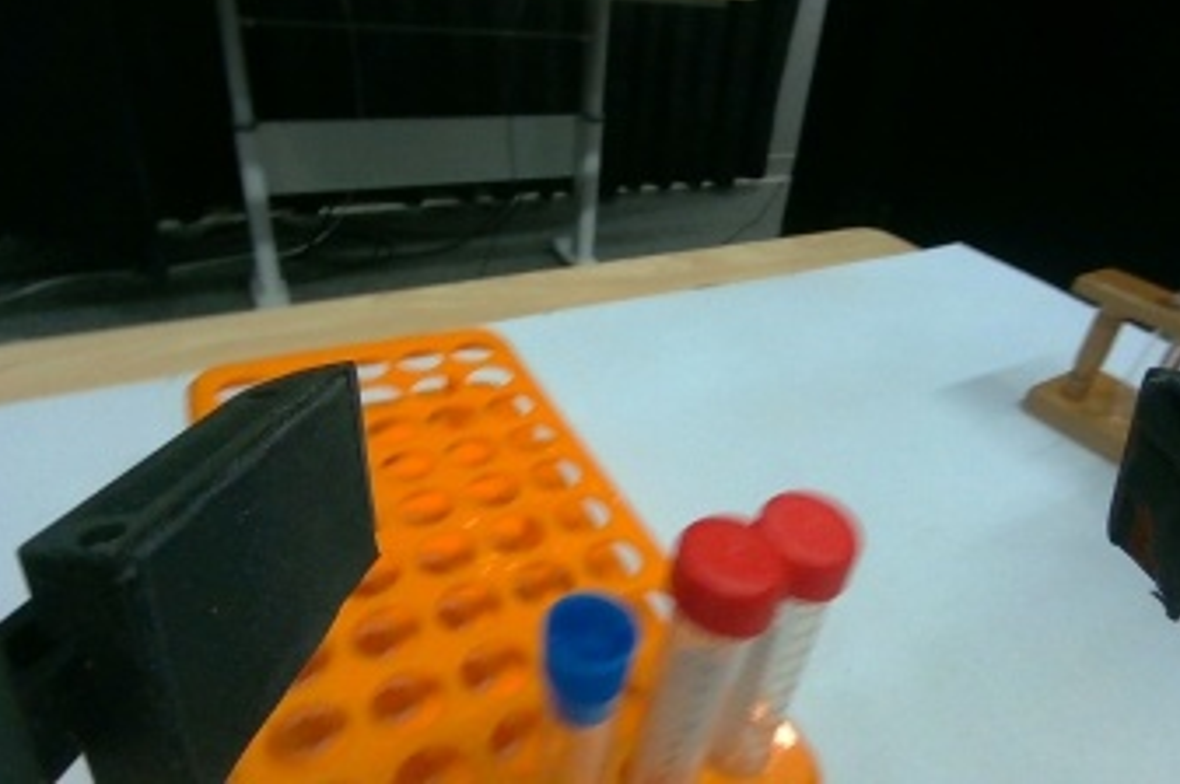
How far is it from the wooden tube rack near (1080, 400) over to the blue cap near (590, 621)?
Measured point to point, the wooden tube rack near (1080, 400) and the blue cap near (590, 621) are 387 mm apart.
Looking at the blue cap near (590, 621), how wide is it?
From the image, the width of the blue cap near (590, 621) is estimated at 13 mm.
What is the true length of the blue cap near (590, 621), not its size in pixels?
The longest measurement of the blue cap near (590, 621) is around 22 mm.
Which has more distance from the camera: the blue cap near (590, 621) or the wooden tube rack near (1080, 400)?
Of the wooden tube rack near (1080, 400) and the blue cap near (590, 621), the one sitting further away is the wooden tube rack.
